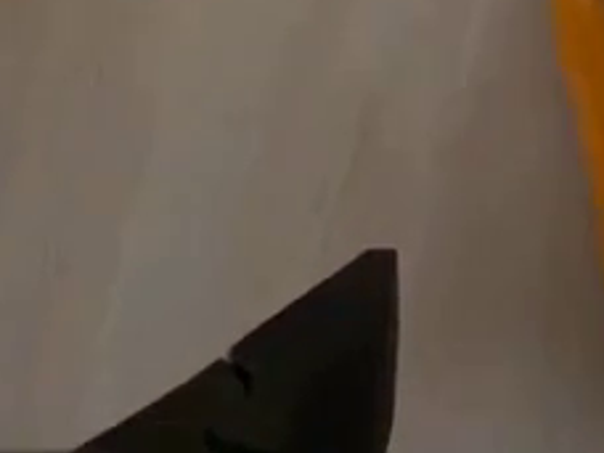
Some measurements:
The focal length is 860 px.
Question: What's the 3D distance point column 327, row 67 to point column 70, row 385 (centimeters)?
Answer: 7 centimeters

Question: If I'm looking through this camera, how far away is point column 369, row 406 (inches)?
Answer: 4 inches

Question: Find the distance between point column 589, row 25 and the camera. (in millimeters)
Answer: 112 millimeters

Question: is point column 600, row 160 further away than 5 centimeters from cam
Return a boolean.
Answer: true

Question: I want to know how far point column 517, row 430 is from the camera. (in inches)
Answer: 5 inches

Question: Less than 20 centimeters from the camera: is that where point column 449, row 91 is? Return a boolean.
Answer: true

